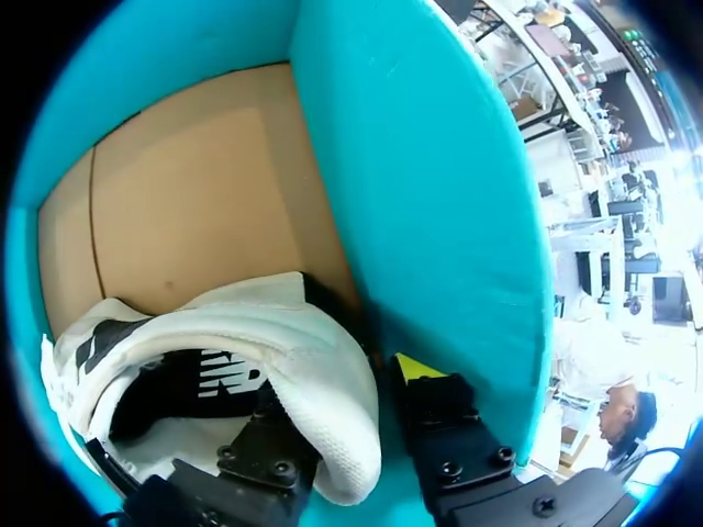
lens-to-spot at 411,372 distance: 9.1 cm
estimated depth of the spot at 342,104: 9.2 cm
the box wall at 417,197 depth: 7.3 cm
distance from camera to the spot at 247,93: 12.6 cm
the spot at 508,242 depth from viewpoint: 4.8 cm
